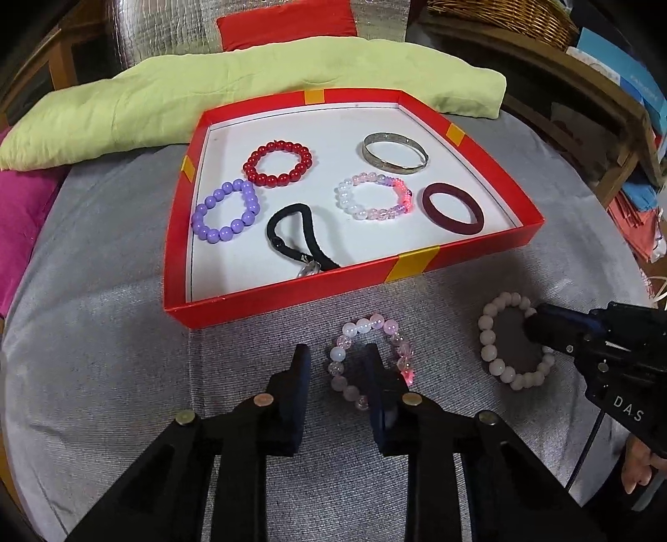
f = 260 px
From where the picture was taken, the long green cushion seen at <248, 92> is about 23.1 centimeters away.
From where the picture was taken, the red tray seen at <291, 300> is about 13.3 centimeters away.
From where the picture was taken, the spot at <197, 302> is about 11.1 centimeters away.
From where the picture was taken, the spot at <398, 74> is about 27.3 centimeters away.
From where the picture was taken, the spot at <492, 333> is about 12.5 centimeters away.
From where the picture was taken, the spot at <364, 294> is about 14.4 centimeters away.
